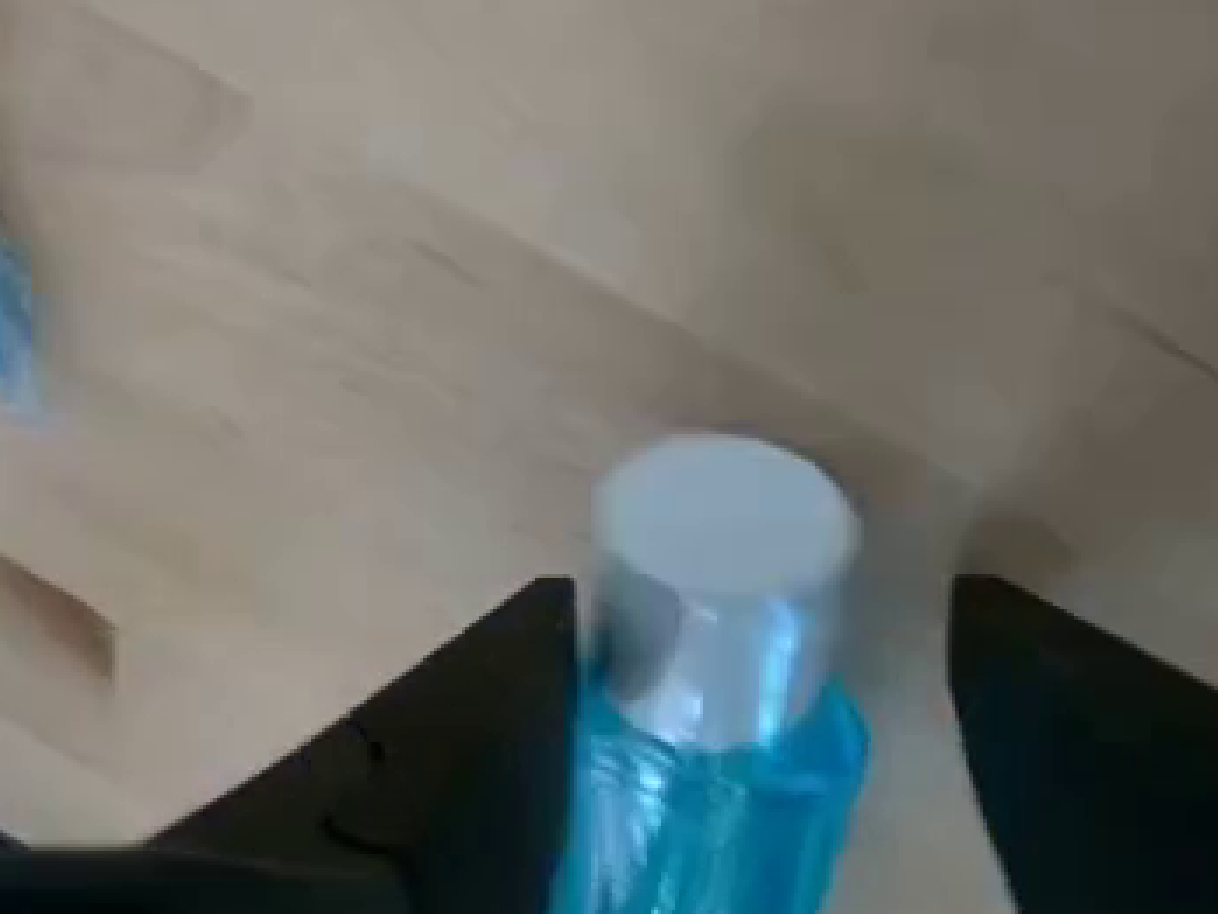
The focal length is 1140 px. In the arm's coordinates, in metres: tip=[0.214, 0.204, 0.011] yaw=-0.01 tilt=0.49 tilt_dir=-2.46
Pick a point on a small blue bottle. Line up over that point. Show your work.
Small blue bottle: at (701, 709)
Going straight down, the gripper lands at: (762, 618)
Error right in the image: about -0.002 m
Error up in the image: about 0.000 m
Image right, in the arm's axes = (cos(yaw), sin(yaw)) = (cos(-0.01), sin(-0.01)) = (1.000, -0.010)
Image up, in the arm's axes = (-sin(yaw), cos(yaw)) = (0.010, 1.000)
Move = error right * image right + error up * image up = -0.002 * (1.000, -0.010) + 0.000 * (0.010, 1.000) = (-0.002, 0.000) m
New position = tip + move = (0.214, 0.204) + (-0.002, 0.000) = (0.212, 0.204) m
Length of the move = sqrt((-0.002)^2 + 0.000^2) = 0.002 m
Lined up before the move (within 0.02 m)? 0.002 < 0.02, so yes
